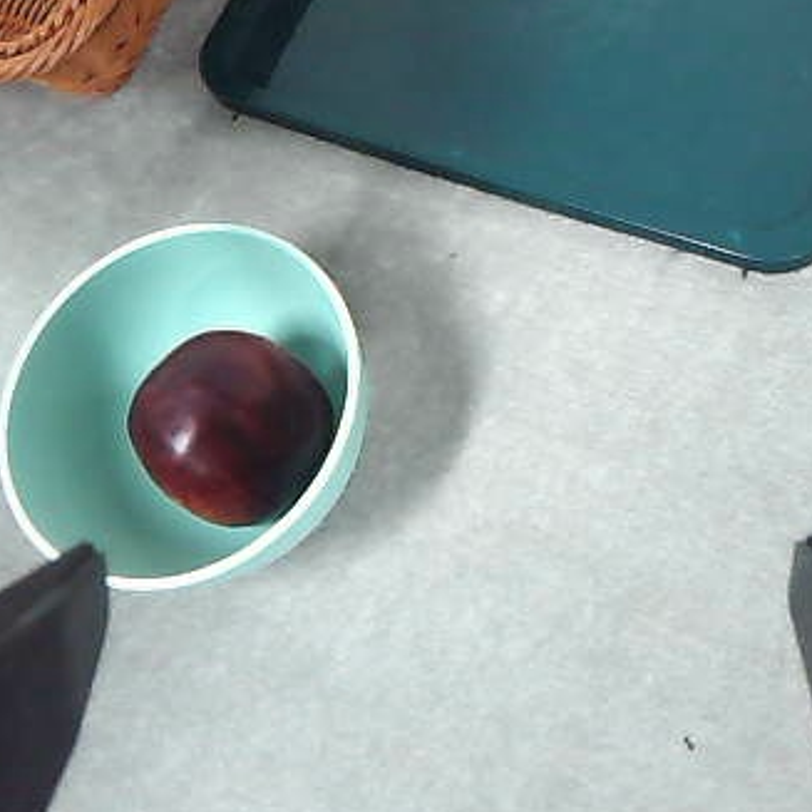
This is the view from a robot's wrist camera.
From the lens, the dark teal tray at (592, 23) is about 17.0 inches away.
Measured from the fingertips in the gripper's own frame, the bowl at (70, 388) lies 5.0 inches left, 3.6 inches down and 9.4 inches forward.
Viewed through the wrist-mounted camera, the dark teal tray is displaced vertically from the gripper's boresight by 0.7 inches up.
